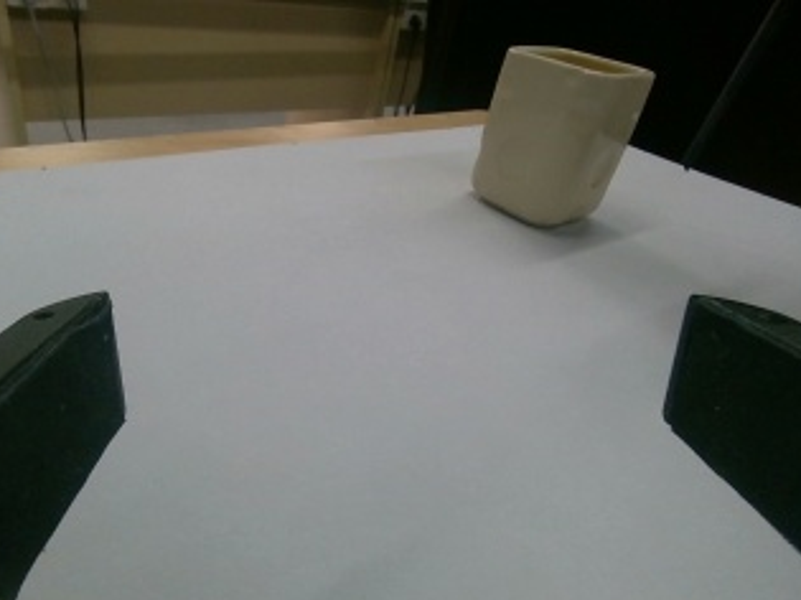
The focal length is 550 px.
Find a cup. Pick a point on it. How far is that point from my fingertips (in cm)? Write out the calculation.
Where the fingertips would meet: pixel (384, 315), depth ≈ 11.2 cm
Cup: pixel (558, 141), depth ≈ 36.0 cm
Ahead = object depth − fingertip depth = 36.0 − 11.2 = 24.8 cm
Right of the fingertips ≈ 13.6 cm
Down from the fingertips ≈ -11.0 cm
Straight-line distance = √(ahead² + right² + down²) = √(24.8² + 13.6² + (-11.0)²) = 30.3 cm
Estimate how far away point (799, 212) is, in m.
0.51
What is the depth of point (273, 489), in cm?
18.5
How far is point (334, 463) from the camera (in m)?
0.20
